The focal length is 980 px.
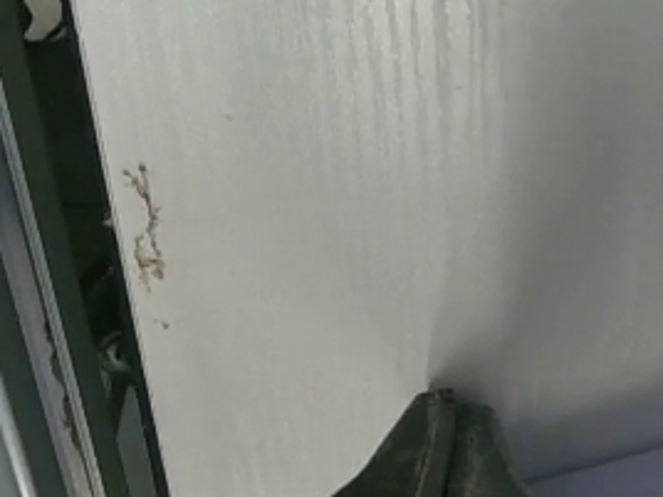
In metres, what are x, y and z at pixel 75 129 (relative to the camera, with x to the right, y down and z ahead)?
(-0.036, -0.017, 0.148)

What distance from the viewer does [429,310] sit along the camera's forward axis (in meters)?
0.141

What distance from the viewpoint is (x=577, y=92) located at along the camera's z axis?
12.0 centimetres

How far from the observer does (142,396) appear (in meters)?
0.166

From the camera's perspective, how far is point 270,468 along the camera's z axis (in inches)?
6.46

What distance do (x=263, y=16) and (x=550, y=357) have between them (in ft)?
0.200

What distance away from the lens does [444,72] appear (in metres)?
0.125

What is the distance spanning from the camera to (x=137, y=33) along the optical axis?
13.7cm

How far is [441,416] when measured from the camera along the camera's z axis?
0.132 m

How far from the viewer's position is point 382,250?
0.139 metres

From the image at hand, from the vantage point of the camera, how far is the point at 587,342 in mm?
134

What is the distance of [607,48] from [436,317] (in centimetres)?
4.6

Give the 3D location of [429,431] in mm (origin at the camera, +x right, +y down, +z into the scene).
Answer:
(13, 24, 124)

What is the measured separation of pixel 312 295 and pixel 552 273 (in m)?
0.036

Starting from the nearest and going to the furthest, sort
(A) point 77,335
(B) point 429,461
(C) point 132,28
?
(B) point 429,461
(C) point 132,28
(A) point 77,335

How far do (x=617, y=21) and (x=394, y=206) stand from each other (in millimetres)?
39

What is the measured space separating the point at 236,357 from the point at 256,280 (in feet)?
0.049

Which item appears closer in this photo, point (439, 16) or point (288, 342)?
point (439, 16)

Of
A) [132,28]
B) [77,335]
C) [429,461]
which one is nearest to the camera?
[429,461]

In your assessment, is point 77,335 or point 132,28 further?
point 77,335

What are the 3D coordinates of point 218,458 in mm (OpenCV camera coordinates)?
(-19, 35, 167)

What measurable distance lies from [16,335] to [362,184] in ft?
0.215

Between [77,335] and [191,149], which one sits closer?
[191,149]
